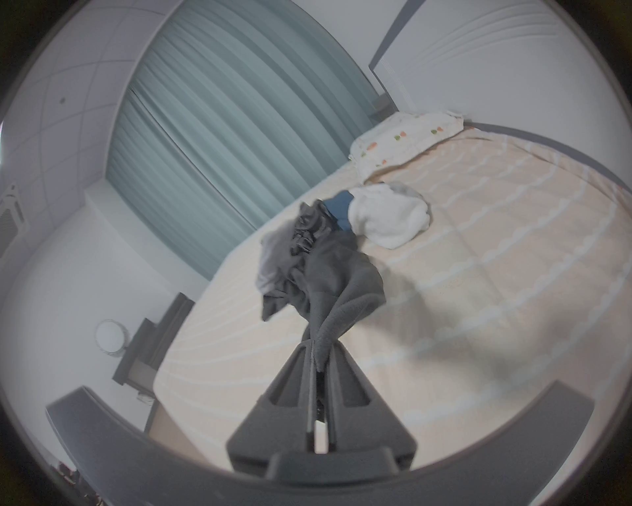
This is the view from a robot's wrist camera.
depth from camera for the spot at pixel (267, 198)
Somewhere near 63.5 inches.
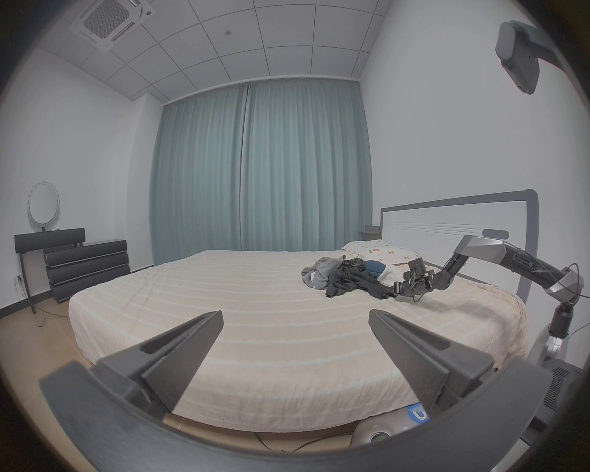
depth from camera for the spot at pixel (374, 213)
Somewhere near 73.6 inches.
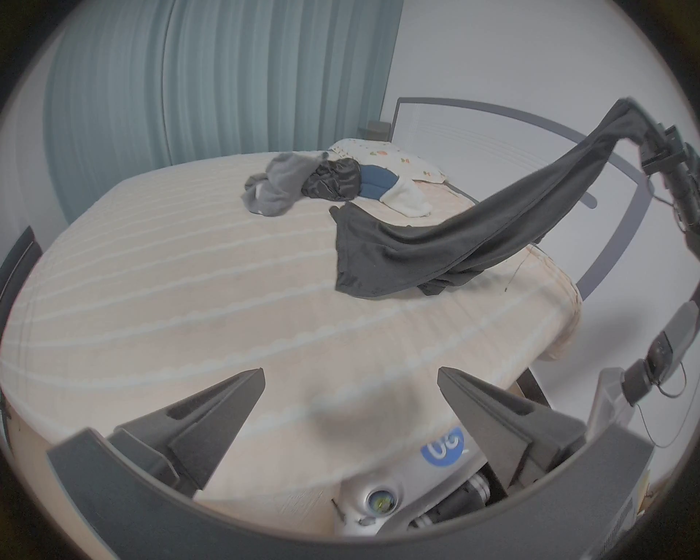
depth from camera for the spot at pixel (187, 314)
Somewhere near 8.3 inches.
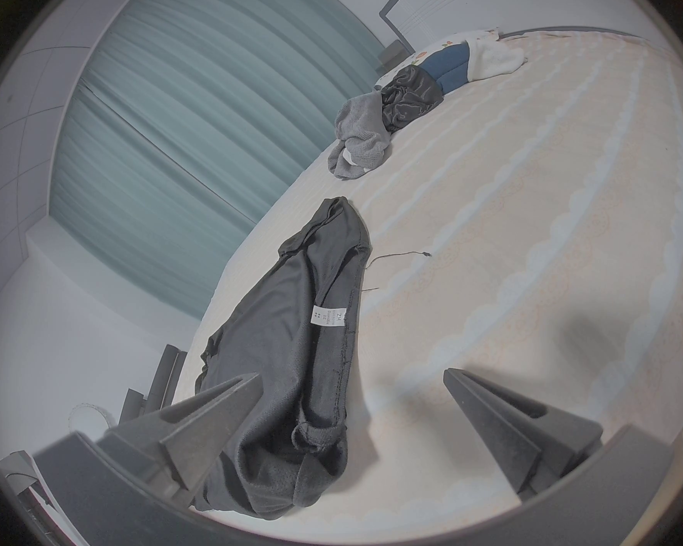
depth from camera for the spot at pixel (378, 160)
Somewhere near 13.1 inches.
